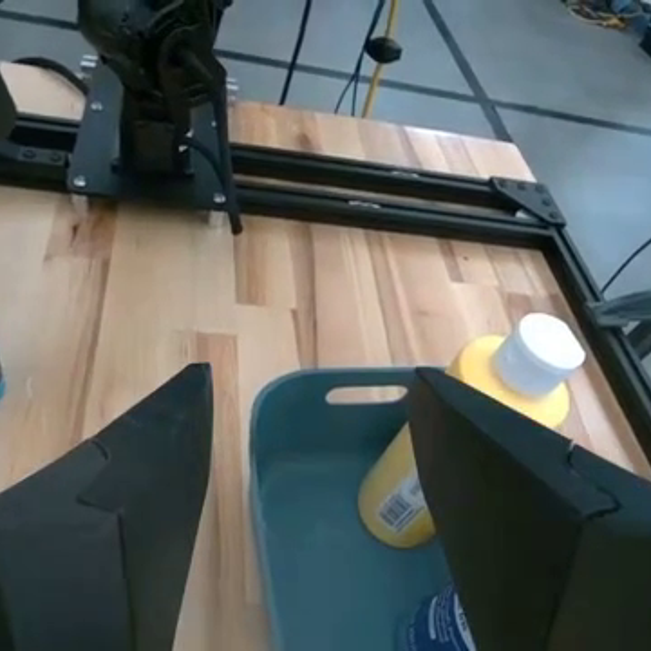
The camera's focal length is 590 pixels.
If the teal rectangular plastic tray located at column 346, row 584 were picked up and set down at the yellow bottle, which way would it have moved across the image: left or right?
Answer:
Right
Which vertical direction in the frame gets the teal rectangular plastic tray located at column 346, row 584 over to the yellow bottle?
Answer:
Up
